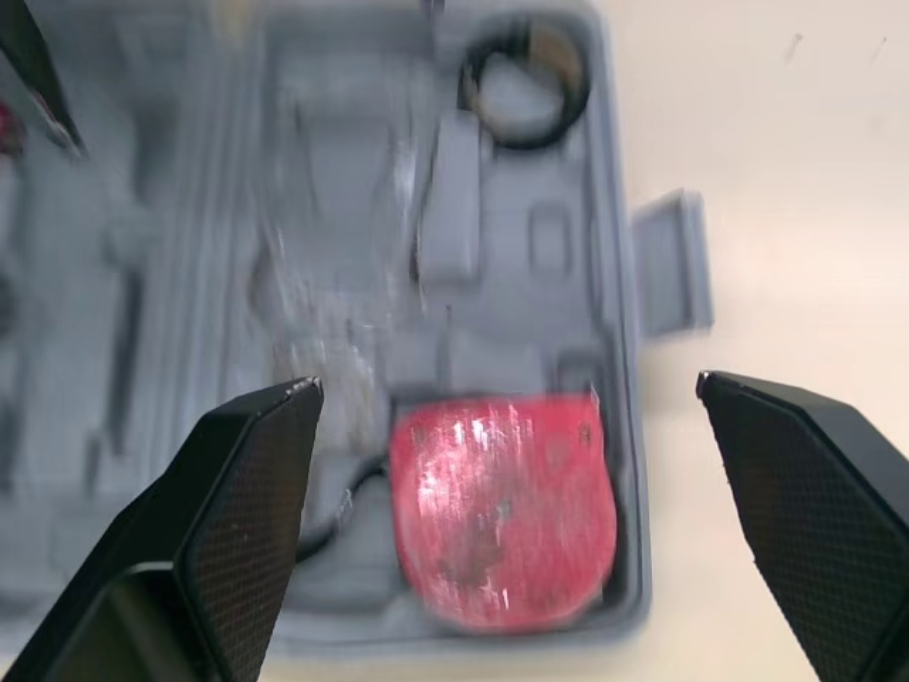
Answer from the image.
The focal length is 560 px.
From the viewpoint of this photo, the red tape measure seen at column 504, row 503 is 15cm away.
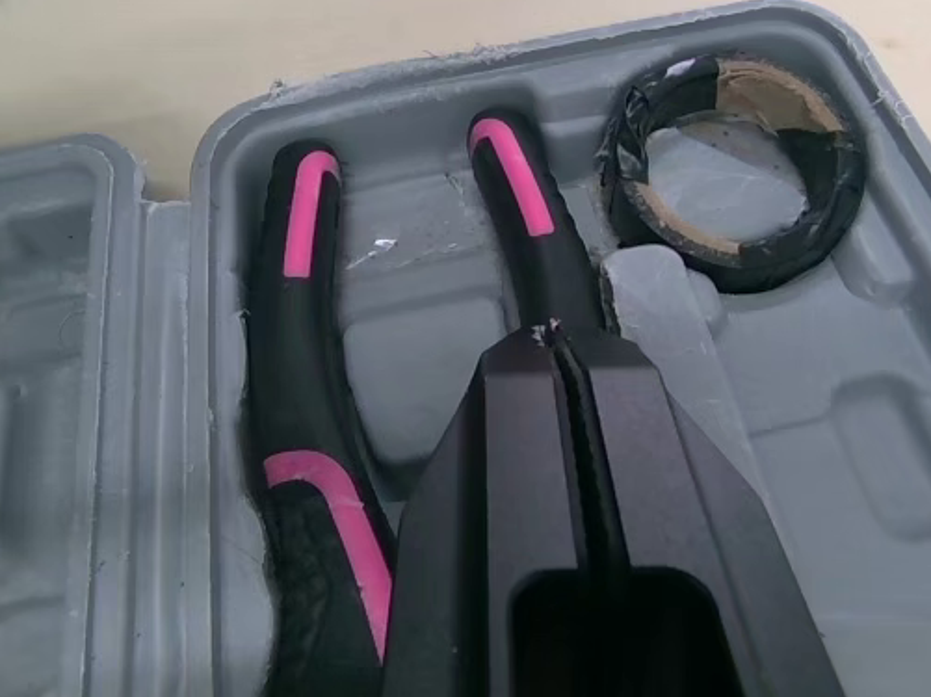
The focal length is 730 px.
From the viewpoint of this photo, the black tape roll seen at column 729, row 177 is 13cm away.
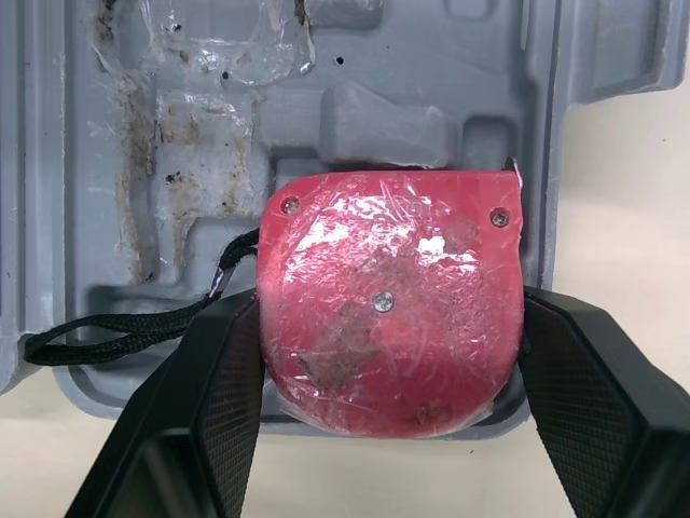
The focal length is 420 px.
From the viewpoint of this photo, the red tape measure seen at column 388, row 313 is 9cm away.
